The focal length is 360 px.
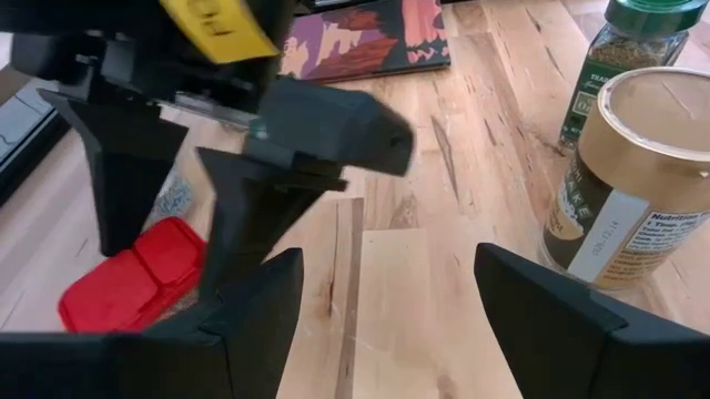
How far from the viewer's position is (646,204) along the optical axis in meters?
0.143

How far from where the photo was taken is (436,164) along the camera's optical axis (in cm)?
28.8

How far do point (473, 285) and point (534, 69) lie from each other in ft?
0.794

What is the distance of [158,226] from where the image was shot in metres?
0.181

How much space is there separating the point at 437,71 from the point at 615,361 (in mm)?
355

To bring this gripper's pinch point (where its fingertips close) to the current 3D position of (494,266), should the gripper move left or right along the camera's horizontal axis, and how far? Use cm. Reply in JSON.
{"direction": "right", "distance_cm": 2.5}

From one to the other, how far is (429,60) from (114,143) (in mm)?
301

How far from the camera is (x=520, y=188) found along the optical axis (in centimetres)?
26.1

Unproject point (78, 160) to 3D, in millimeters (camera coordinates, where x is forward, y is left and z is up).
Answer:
(374, 294, 45)

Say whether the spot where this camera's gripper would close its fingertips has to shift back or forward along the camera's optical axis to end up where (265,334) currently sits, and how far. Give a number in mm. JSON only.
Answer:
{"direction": "back", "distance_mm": 31}

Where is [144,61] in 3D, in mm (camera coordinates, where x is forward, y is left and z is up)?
(131, 79, 52)

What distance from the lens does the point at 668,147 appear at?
0.412 feet

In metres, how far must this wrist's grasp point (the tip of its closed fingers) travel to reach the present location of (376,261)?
0.134

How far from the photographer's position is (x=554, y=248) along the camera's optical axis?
0.203 metres

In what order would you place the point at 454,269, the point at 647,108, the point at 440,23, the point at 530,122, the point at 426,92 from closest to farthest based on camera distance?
1. the point at 647,108
2. the point at 454,269
3. the point at 530,122
4. the point at 426,92
5. the point at 440,23

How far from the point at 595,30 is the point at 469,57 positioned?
0.133 m

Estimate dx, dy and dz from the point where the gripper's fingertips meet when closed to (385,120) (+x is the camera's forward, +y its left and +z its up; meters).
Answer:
(-0.007, 0.002, 0.043)

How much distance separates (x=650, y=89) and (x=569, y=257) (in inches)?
3.53

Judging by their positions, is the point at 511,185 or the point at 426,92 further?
the point at 426,92

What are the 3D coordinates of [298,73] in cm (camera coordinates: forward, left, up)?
(39.5, 6.5, 14.3)

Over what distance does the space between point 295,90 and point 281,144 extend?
1.5cm

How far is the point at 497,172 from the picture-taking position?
0.273 meters

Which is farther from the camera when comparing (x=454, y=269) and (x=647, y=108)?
(x=454, y=269)

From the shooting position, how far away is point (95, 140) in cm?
15.9

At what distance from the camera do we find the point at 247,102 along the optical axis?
0.454 ft

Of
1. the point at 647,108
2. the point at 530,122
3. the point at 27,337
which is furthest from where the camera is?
the point at 530,122
